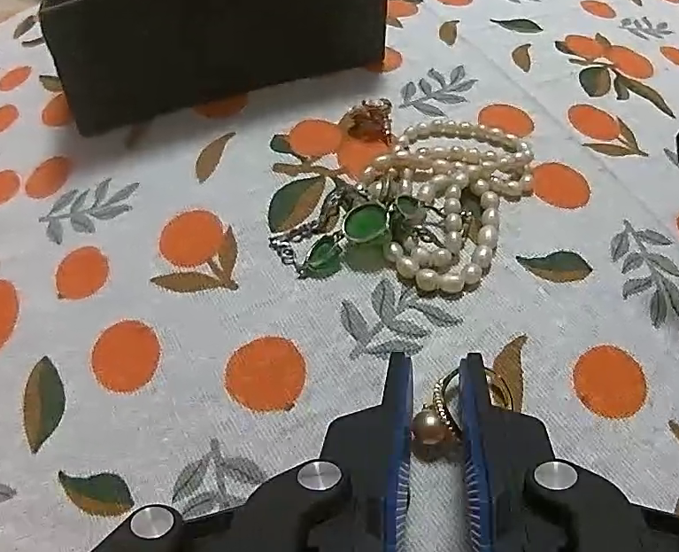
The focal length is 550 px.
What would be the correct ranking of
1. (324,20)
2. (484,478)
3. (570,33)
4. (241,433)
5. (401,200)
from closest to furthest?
(484,478)
(241,433)
(401,200)
(324,20)
(570,33)

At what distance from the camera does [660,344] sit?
5.20 inches

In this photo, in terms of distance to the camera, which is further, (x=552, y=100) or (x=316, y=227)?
(x=552, y=100)

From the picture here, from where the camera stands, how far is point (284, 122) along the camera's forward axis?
192 mm

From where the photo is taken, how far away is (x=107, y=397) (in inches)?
5.25

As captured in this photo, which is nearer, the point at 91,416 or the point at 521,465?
the point at 521,465

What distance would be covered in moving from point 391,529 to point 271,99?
6.56 inches

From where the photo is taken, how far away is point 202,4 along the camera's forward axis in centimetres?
16.6

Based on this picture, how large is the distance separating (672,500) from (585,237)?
8.4cm

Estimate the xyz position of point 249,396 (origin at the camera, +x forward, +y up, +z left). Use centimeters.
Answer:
(13.3, -3.0, 2.3)

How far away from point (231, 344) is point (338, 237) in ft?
0.147

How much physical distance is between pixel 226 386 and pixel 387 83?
5.22 inches

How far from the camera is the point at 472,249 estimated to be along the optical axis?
0.154 meters

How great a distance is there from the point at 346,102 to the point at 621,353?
131mm

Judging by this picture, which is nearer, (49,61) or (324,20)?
(324,20)

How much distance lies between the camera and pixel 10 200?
0.178 metres

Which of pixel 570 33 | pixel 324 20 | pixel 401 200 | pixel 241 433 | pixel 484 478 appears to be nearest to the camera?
pixel 484 478

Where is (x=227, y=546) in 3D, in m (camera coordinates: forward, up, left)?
(0.068, -0.037, 0.017)

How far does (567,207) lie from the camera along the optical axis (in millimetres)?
163

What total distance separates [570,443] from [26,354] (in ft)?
0.494

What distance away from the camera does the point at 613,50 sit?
219 mm

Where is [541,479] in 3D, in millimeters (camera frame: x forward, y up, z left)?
(76, -32, -30)

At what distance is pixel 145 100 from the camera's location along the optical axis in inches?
7.48
